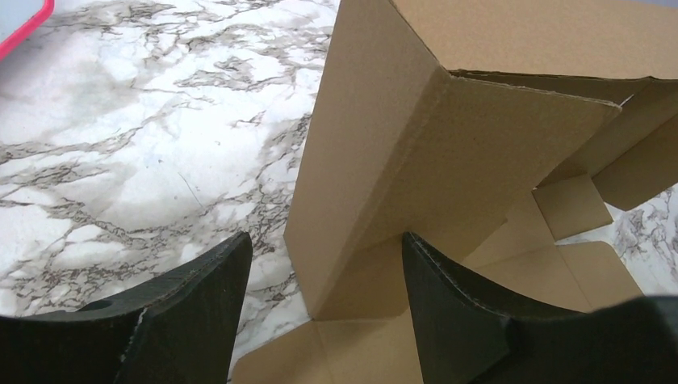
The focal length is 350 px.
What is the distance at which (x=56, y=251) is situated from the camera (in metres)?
0.20

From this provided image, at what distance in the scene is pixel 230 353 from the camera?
12.0 centimetres

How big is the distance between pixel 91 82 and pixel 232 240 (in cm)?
22.0

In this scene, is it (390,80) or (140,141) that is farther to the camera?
(140,141)

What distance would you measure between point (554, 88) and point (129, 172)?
0.814ft

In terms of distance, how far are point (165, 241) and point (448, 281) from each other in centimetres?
19.3

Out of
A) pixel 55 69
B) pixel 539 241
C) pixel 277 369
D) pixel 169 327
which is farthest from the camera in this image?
pixel 539 241

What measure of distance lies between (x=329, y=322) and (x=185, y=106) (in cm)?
19.9

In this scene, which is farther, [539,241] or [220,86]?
[539,241]

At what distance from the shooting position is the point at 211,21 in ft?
1.11

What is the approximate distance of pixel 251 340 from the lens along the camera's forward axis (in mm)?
210

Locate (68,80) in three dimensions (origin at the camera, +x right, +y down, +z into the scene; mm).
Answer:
(-200, -82, 259)

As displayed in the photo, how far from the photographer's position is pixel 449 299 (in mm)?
84

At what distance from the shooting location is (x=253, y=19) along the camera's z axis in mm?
358

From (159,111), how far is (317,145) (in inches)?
6.64

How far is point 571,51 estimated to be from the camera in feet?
0.37

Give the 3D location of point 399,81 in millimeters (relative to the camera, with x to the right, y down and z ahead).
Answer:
(18, -32, 102)

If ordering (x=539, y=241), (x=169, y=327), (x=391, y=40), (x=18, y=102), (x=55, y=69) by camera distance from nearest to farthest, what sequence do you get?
(x=169, y=327)
(x=391, y=40)
(x=18, y=102)
(x=55, y=69)
(x=539, y=241)

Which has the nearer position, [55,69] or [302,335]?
[302,335]

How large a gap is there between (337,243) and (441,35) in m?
0.10

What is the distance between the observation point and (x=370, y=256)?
0.16 metres

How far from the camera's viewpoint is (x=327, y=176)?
0.16 m

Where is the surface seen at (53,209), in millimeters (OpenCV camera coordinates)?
(-174, 11, 212)
